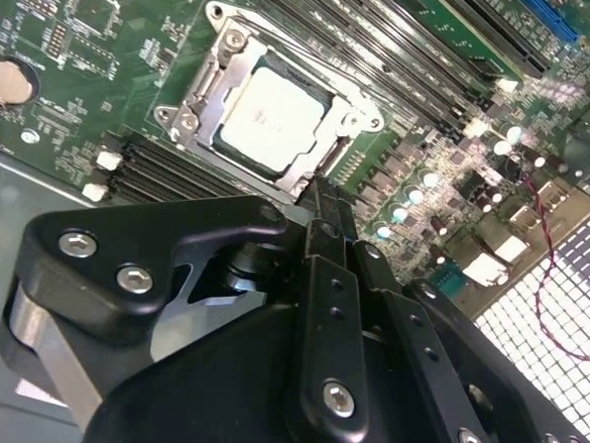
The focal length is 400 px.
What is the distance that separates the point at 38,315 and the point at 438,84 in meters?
0.198

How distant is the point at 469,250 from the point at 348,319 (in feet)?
0.590

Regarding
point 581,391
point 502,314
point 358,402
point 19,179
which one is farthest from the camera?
point 502,314

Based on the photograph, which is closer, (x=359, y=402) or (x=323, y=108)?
(x=359, y=402)

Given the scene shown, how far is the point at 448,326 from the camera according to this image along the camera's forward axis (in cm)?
10.4

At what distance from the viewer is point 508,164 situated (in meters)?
0.220

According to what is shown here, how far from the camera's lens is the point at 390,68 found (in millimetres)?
197

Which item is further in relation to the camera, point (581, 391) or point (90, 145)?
point (90, 145)

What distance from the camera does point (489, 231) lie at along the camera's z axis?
238 mm

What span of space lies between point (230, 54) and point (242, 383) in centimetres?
16.2

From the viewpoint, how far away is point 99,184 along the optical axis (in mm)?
204

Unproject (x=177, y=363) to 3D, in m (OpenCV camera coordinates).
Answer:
(-0.019, 0.023, 0.063)

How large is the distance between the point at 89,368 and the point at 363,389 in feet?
0.145

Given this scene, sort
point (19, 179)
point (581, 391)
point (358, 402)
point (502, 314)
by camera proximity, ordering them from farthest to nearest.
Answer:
point (502, 314) > point (19, 179) > point (581, 391) > point (358, 402)

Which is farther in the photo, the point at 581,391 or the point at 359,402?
the point at 581,391

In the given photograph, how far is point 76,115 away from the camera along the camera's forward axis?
0.658 feet

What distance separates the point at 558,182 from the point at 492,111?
7.0 centimetres

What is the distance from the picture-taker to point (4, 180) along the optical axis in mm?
198

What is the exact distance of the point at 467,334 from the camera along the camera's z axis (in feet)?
0.339

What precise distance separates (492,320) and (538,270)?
38mm

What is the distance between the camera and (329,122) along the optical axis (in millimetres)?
203

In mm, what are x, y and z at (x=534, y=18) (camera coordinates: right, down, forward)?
(115, -98, 190)

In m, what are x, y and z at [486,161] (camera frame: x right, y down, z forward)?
(0.110, -0.034, 0.228)
